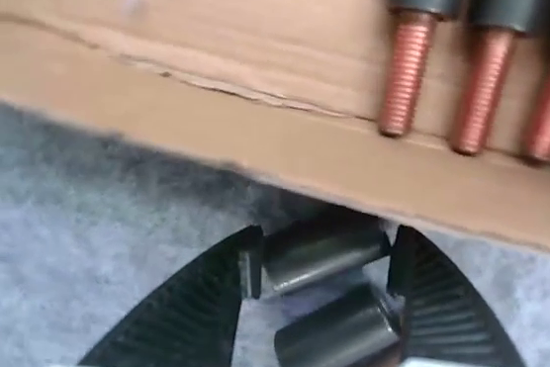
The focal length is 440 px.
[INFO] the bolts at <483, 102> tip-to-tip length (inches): 1.3
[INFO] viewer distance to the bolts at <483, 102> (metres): 0.119
